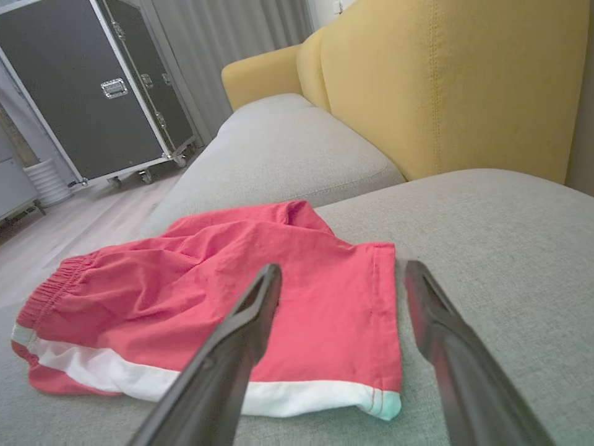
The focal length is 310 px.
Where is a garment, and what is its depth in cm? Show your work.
Pixel: (117, 321)
Opposite edges: (27, 301), (395, 312)
Apparent size = sqrt((395 - 27)**2 + (312 - 301)**2) = 368 px
Physical size ~ 28.0 cm
Depth = focal length * physical size / apparent size = 310 * 28.0 / 368 = 23.6 cm
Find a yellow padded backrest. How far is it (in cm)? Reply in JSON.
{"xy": [452, 73], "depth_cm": 47.7}
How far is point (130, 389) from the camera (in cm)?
19.8
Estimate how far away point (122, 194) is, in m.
2.303
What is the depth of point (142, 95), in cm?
211.5
